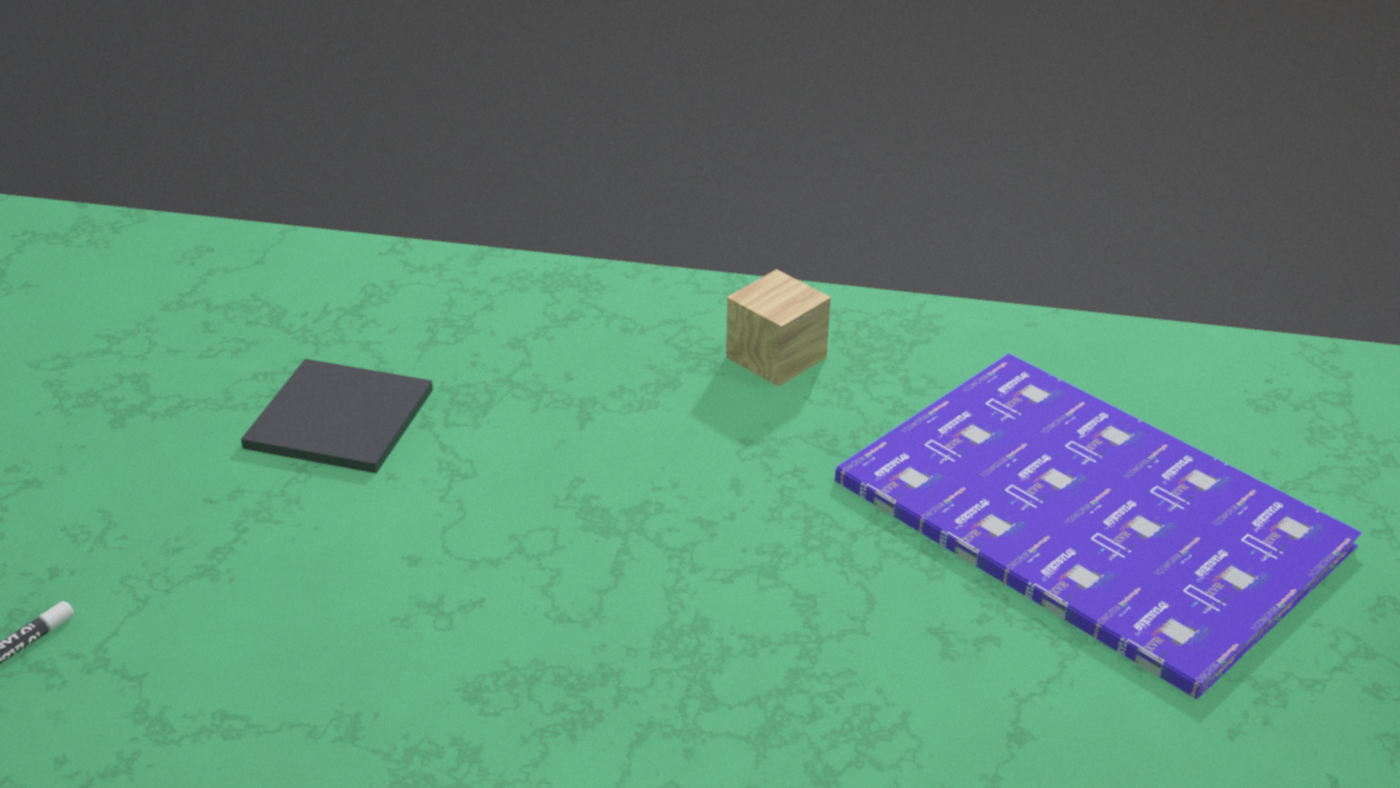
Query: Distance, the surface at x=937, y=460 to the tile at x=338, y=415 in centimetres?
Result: 31.5 centimetres
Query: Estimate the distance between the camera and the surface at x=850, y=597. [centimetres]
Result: 80.1 centimetres
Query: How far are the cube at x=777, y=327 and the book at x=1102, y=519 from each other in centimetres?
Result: 20.1 centimetres
